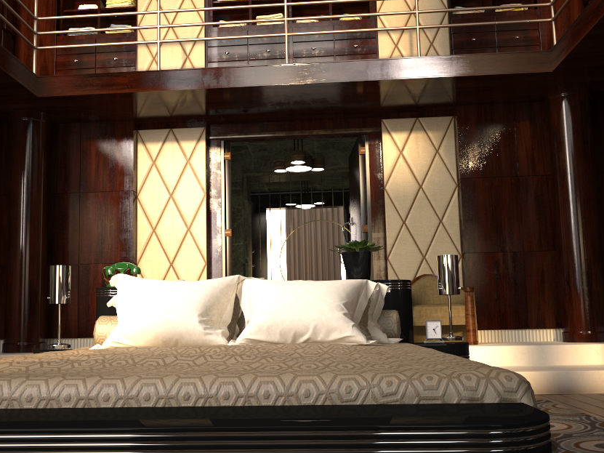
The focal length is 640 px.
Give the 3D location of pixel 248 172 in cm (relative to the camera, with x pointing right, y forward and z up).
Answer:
(-59, 720, 60)

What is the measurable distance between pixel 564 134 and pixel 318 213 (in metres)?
3.02

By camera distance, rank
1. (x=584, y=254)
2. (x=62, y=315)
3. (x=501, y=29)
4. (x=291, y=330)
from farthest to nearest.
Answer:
(x=501, y=29)
(x=62, y=315)
(x=584, y=254)
(x=291, y=330)

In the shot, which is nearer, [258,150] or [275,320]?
[275,320]

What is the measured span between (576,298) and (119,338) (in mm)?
3617

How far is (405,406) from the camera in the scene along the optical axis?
110cm

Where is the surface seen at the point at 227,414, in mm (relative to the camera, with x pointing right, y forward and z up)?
(-121, 1038, -306)

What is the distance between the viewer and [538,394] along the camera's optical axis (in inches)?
157

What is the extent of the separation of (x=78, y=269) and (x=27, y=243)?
19.2 inches

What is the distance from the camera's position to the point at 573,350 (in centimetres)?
443

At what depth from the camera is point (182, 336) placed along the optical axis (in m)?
2.32

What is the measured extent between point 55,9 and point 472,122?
380 cm

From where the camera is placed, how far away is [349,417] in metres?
0.98

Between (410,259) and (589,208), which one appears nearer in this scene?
(589,208)

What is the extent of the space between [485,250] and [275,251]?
8.98 feet

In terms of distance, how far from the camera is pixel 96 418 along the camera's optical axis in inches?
39.8

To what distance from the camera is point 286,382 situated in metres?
1.17

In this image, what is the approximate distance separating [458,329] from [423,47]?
7.80 feet

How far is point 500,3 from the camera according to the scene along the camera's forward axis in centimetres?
598

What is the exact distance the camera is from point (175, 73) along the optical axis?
15.8 feet

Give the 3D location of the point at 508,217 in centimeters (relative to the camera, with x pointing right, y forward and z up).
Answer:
(164, 522, 7)

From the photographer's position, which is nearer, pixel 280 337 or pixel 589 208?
pixel 280 337

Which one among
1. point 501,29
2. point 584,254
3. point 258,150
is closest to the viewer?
point 584,254
